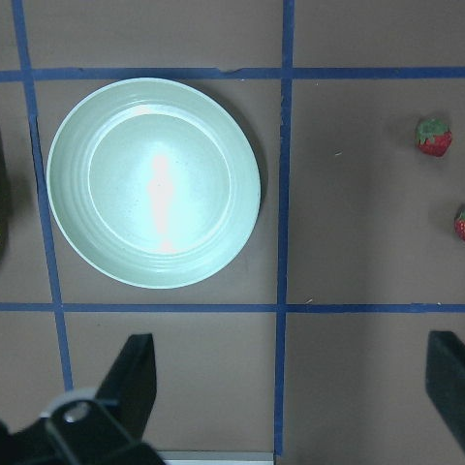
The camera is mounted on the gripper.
Operator: Relative to the claw's center line in the wrist camera, how far up or down is the plate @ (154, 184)? Reply in plain English.
Robot: It's 25 millimeters up.
Operator: What is the distance between the camera and the plate? Reply in plain English.
Robot: The camera is 438 millimeters from the plate.
Operator: If I wanted my jaws lined up with the plate, how far would I slide sideways? Reply in plain English.
Robot: Roughly 118 millimeters to the left.
